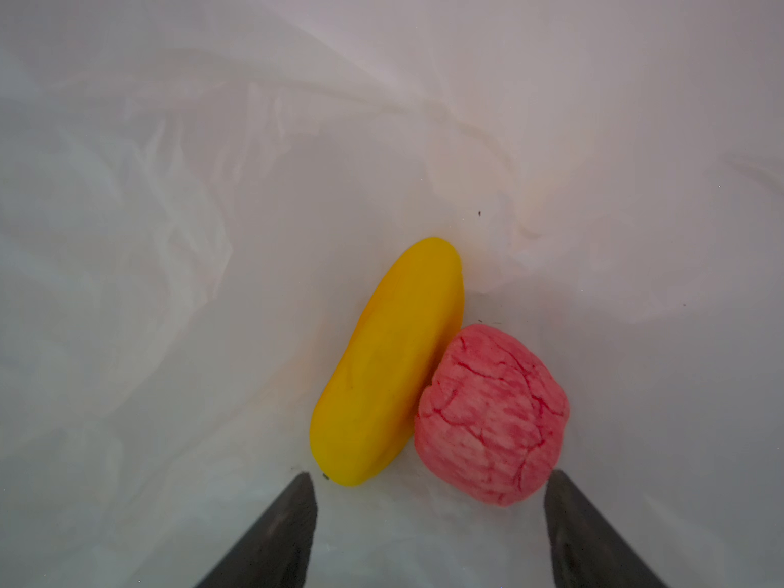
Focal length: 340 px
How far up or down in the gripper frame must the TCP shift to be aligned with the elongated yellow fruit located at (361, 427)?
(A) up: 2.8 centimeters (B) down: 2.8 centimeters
(B) down: 2.8 centimeters
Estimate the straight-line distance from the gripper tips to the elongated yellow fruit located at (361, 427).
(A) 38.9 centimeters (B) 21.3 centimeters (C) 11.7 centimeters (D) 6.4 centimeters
(D) 6.4 centimeters
